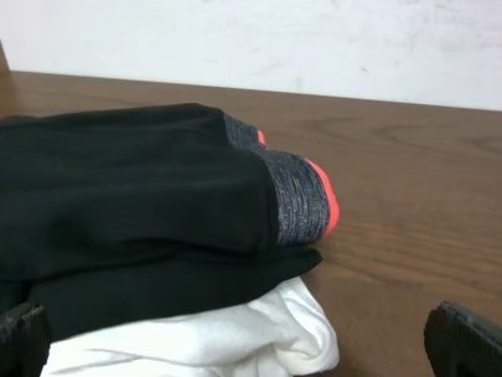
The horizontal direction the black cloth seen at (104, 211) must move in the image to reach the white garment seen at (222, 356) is right.
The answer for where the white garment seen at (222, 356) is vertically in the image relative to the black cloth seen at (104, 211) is down.
